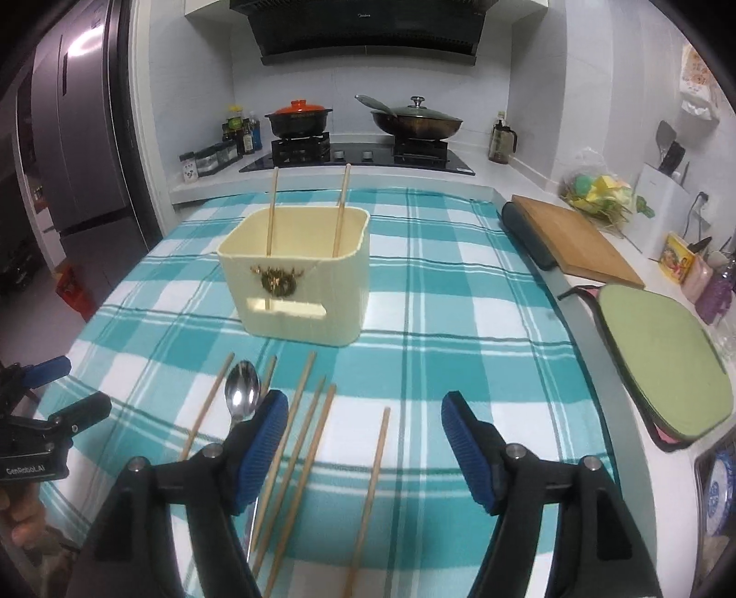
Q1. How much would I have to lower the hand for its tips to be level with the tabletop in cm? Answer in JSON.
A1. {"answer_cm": 14.2}

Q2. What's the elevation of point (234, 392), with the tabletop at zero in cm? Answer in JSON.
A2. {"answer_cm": 1.7}

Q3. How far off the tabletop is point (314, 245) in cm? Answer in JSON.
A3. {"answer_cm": 6.4}

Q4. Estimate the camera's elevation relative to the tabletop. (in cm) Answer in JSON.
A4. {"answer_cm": 25.9}

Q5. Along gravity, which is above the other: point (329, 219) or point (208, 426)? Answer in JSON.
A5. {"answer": "point (329, 219)"}

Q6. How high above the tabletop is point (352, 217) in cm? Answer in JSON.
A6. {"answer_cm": 10.9}

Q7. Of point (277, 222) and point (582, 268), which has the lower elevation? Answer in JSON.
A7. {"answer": "point (582, 268)"}

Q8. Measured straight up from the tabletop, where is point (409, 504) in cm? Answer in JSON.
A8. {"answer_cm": 0.0}

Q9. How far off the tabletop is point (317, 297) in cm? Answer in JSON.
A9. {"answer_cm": 7.4}

